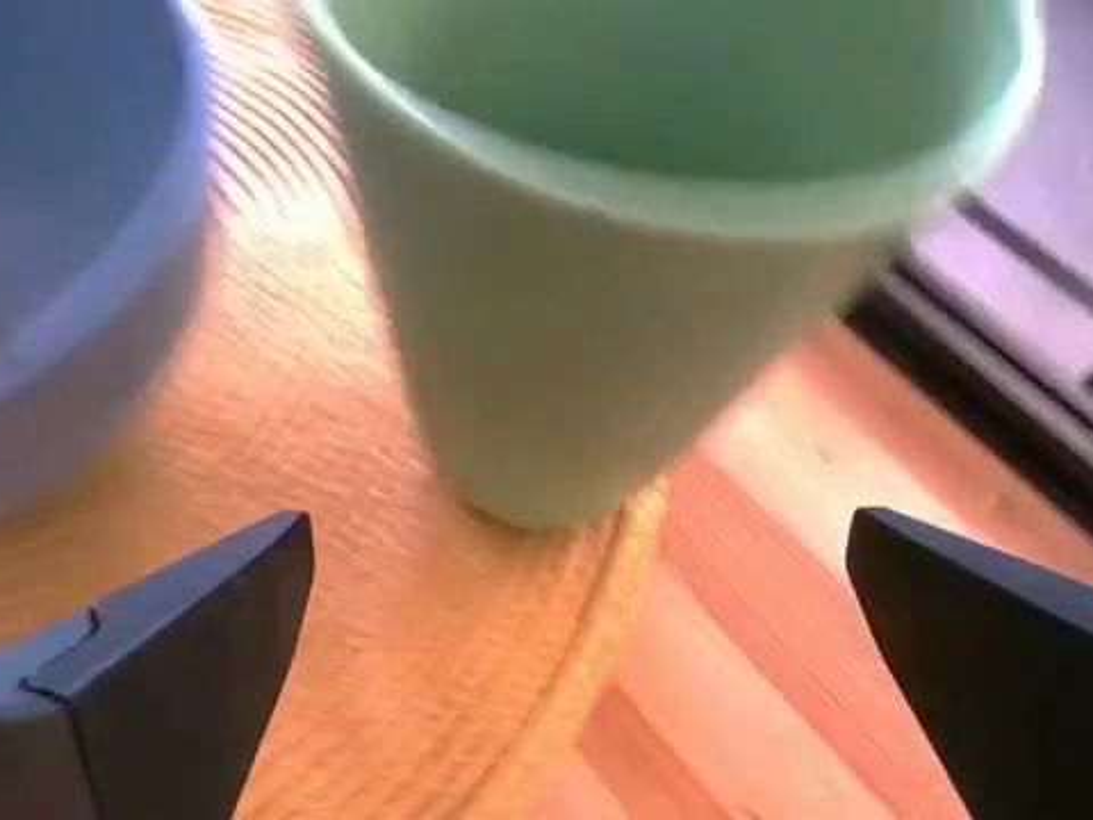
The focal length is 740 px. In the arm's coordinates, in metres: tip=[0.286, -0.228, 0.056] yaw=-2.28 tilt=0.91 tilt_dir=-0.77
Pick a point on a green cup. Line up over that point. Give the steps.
Green cup: at (543, 197)
Spot straight below the gripper: (545, 647)
Offset right in the picture ~ -0.013 m
Offset up in the picture ~ 0.012 m
Picture right, in the arm's axes = (cos(yaw), sin(yaw)) = (cos(-2.28), sin(-2.28)) = (-0.651, -0.759)
Picture up, in the arm's axes = (-sin(yaw), cos(yaw)) = (0.759, -0.651)
Move = offset right * picture right + offset up * picture up = -0.013 * (-0.651, -0.759) + 0.012 * (0.759, -0.651) = (0.018, 0.002) m
New position = tip + move = (0.286, -0.228) + (0.018, 0.002) = (0.304, -0.226) m
Distance to move = sqrt(0.018**2 + 0.002**2) = 0.018 m
Lined up before moving (within 0.02 m)? 0.018 < 0.02, so yes
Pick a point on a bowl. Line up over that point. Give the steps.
Bowl: at (42, 178)
Spot straight below the gripper: (545, 647)
Offset right in the picture ~ -0.121 m
Offset up in the picture ~ 0.094 m
Picture right, in the arm's axes = (cos(yaw), sin(yaw)) = (cos(-2.28), sin(-2.28)) = (-0.651, -0.759)
Picture up, in the arm's axes = (-sin(yaw), cos(yaw)) = (0.759, -0.651)
Move = offset right * picture right + offset up * picture up = -0.121 * (-0.651, -0.759) + 0.094 * (0.759, -0.651) = (0.150, 0.031) m
New position = tip + move = (0.286, -0.228) + (0.150, 0.031) = (0.436, -0.197) m
Distance to move = sqrt(0.150**2 + 0.031**2) = 0.153 m
Lined up before moving (within 0.02 m)? 0.153 >= 0.02, so no
